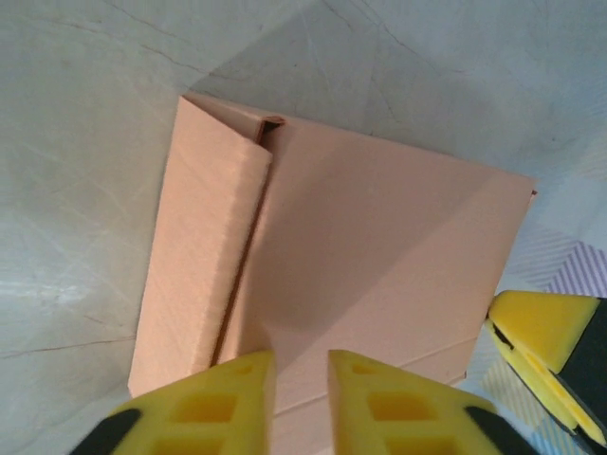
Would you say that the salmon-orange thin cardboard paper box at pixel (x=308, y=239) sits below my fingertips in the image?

No.

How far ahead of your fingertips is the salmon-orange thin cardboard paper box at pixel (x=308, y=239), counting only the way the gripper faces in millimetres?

8 mm.

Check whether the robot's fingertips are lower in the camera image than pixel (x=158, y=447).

No.

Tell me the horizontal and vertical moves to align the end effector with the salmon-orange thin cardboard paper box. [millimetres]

Right by 2 mm, then up by 32 mm.

